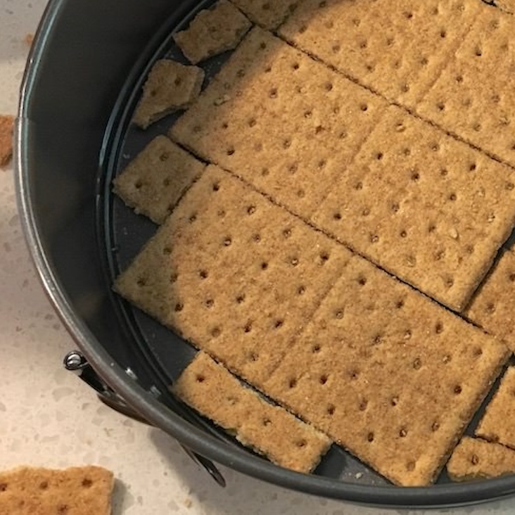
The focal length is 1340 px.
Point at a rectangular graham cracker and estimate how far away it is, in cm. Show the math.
Pixel: (388, 374)
Endpoints: (306, 326), (468, 421)
Apparent size = √((468 - 306)² + (421 - 326)²) = 188 px
Actual size ≈ 6.2 cm
Distance = focal length · actual size / apparent size = 1340 · 6.2 / 188 = 44.2 cm
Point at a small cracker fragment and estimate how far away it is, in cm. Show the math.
Pixel: (249, 416)
Endpoints: (183, 372), (319, 460)
Apparent size = √((319 - 183)² + (460 - 372)²) = 162 px
Actual size ≈ 5.3 cm
Distance = focal length · actual size / apparent size = 1340 · 5.3 / 162 = 43.8 cm
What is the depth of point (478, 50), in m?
0.491
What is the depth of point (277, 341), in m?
0.450
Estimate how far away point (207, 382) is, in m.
0.442
